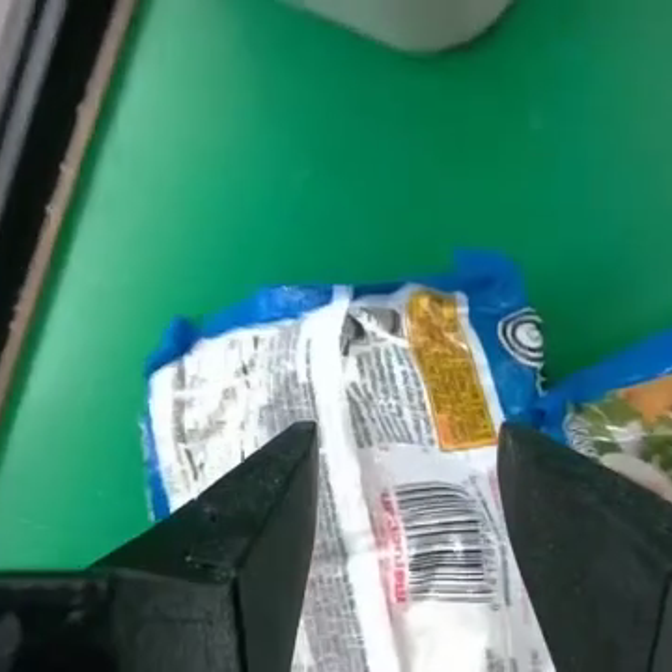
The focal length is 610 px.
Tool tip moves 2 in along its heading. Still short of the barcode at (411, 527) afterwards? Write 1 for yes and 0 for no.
0
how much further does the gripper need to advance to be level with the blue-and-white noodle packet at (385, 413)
0.034 m
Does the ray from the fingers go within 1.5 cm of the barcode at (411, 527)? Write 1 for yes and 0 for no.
0
